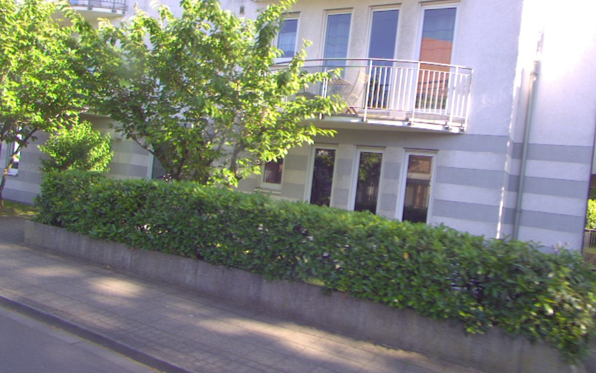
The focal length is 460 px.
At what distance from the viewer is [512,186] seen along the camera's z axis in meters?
8.48

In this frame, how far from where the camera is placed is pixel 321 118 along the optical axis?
896 cm

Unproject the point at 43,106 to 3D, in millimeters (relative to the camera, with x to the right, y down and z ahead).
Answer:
(-5876, -1765, 11168)

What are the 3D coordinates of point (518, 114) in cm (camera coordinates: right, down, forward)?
(417, -132, 847)

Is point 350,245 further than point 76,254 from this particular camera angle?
No

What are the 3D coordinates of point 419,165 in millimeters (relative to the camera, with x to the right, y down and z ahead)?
(2361, -398, 8791)

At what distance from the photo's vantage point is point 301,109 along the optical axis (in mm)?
8652

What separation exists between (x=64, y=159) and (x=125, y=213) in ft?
19.5

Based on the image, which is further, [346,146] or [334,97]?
[346,146]

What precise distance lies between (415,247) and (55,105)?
9.39 meters

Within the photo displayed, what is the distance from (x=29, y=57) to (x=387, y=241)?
9993 millimetres

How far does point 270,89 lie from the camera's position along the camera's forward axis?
7.23 meters

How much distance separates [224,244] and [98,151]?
7.78 meters

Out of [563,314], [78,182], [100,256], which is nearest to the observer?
[563,314]

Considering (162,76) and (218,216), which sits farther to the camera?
(162,76)

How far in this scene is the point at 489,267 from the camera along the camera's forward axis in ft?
13.4

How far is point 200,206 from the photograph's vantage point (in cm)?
584

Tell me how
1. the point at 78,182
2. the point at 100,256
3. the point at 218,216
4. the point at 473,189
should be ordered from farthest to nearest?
the point at 473,189 → the point at 78,182 → the point at 100,256 → the point at 218,216

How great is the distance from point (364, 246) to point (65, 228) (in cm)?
500

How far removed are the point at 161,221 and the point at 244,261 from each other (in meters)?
1.34

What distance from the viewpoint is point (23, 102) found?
35.3 feet

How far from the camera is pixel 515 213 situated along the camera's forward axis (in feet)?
27.6

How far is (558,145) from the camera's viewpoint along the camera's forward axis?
8.14 m
